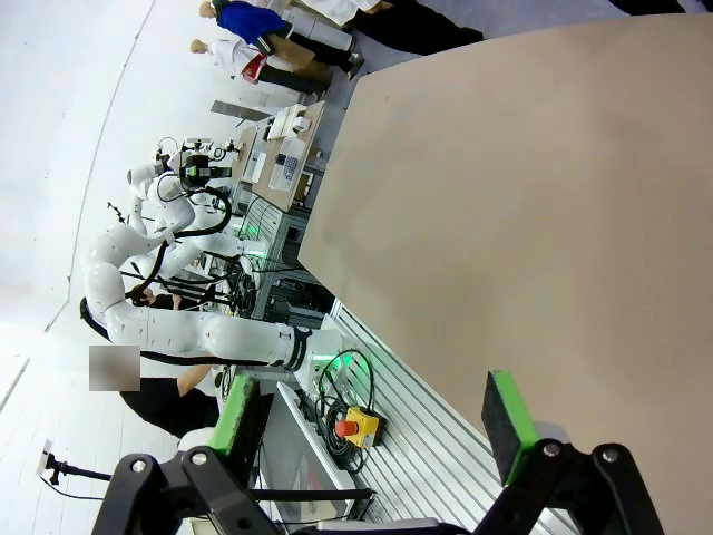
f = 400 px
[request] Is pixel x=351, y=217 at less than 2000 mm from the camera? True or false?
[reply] True
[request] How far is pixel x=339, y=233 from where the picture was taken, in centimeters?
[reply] Around 99.7 cm
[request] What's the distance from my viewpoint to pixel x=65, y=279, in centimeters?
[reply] Around 342.0 cm
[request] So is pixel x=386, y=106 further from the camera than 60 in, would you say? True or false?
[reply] False
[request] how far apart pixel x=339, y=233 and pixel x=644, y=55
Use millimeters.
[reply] Around 778 mm
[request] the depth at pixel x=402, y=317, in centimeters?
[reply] Around 69.0 cm
